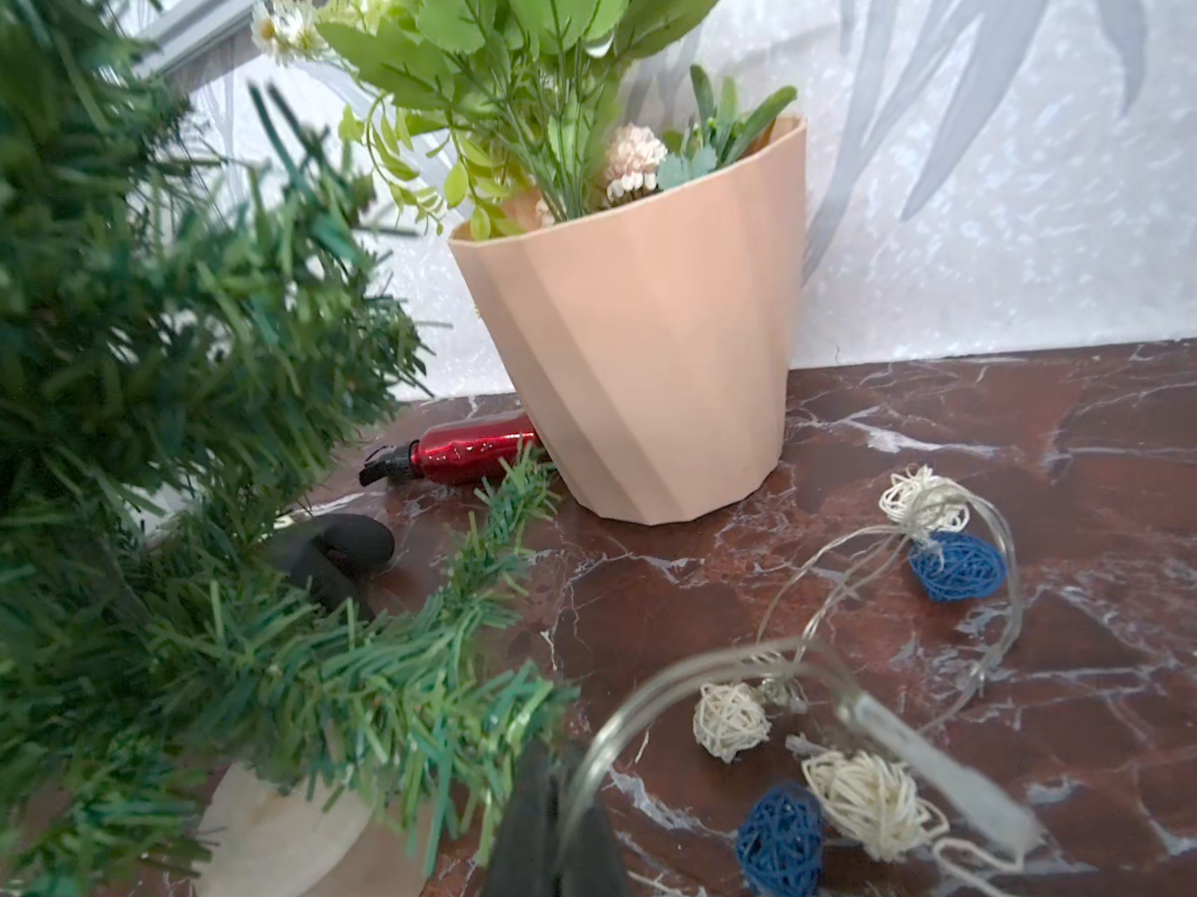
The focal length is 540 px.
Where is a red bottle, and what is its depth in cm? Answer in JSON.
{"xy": [458, 454], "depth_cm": 43.2}
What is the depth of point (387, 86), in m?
0.28
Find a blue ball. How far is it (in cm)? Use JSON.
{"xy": [783, 829], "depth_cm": 17.4}
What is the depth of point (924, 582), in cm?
24.3
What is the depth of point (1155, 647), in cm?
20.6
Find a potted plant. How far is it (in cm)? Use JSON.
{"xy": [634, 280], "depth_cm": 24.0}
